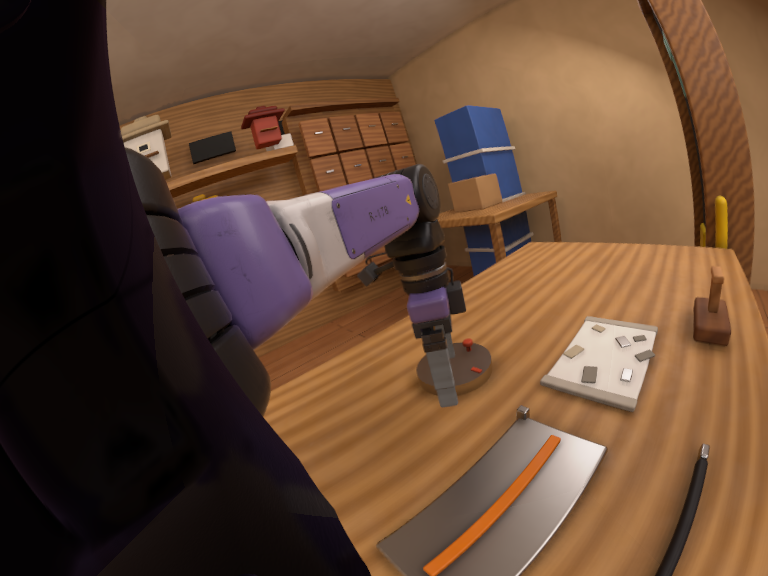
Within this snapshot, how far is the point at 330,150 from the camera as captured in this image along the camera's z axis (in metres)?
2.631

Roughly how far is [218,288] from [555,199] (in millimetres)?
3039

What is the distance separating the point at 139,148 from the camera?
56.38 inches

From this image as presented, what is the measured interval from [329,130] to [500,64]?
1.875 metres

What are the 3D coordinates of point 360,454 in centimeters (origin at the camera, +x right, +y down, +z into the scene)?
(-3.5, 24.7, 38.9)

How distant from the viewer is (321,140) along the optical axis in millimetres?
2567

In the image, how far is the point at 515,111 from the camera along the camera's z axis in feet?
7.708

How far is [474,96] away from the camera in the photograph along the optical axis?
2.615m

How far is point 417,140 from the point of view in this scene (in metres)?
3.565

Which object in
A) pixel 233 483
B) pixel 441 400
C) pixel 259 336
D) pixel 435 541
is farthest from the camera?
pixel 441 400

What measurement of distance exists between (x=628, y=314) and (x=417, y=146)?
3697 mm

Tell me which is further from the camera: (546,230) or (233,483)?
(546,230)

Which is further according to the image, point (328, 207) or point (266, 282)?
point (328, 207)

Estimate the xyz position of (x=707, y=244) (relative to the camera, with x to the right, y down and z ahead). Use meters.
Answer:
(1.122, -0.151, 0.566)

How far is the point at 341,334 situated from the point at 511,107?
285.6cm

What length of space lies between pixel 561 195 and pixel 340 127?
2280mm

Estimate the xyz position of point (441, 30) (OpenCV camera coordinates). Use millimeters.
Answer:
(620, -2777, 2281)

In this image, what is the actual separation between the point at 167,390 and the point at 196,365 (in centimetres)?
2.4

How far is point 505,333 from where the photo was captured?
59.0 cm

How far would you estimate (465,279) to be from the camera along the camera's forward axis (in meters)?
3.340

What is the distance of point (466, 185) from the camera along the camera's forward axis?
2.117 m

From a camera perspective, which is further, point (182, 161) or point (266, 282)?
point (182, 161)

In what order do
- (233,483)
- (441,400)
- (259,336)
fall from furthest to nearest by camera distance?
(441,400) > (259,336) > (233,483)
